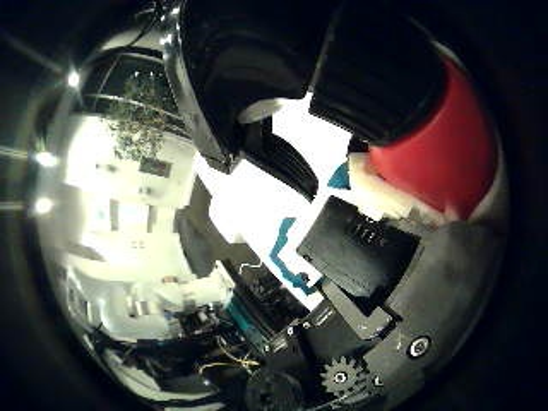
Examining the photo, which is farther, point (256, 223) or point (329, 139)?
point (256, 223)

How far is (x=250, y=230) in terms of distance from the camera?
1.497ft

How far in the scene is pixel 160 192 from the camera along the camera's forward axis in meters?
2.293

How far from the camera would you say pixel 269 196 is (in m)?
0.425

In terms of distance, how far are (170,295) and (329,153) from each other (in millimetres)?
623

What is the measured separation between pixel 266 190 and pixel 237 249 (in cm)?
125.8

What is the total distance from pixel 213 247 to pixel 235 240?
3.451 ft

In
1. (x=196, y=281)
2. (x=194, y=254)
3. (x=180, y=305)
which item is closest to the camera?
(x=180, y=305)

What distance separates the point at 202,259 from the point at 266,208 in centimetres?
217.5

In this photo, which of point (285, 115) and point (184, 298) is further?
point (285, 115)

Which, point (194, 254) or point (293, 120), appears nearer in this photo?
point (293, 120)

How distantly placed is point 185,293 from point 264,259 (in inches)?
11.36

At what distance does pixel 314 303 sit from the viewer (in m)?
0.274

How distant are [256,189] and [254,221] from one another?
0.390 feet

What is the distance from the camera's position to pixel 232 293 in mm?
388

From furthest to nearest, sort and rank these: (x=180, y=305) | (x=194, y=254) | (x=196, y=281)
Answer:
(x=194, y=254), (x=196, y=281), (x=180, y=305)

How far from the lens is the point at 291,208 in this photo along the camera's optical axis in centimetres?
36.5

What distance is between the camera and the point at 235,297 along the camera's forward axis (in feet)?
1.235

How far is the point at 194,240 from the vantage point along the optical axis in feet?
7.503

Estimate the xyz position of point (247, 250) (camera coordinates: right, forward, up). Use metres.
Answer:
(-0.280, 1.362, -0.539)

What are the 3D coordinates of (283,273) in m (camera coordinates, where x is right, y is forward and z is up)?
(0.028, 0.326, -0.194)

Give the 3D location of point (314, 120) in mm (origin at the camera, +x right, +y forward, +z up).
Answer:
(131, 360, 258)

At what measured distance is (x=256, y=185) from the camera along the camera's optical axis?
1.566 feet
